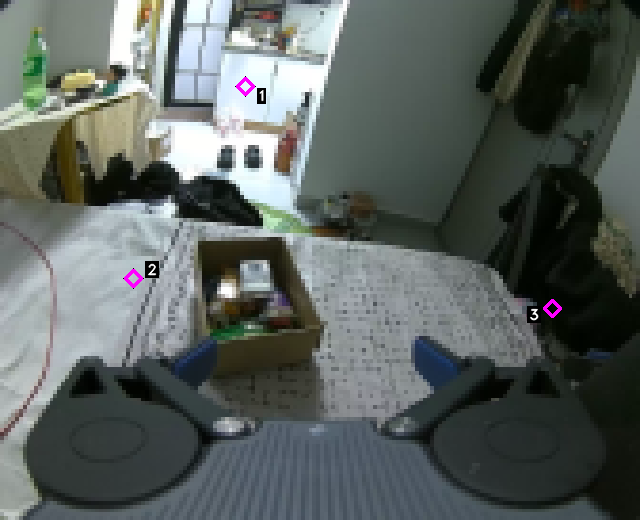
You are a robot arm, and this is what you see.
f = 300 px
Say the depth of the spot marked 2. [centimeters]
Estimated at 47.9 centimeters.

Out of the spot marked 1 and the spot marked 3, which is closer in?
The spot marked 3 is nearer.

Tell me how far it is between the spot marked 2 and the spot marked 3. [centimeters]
Around 92.9 centimeters, point to point.

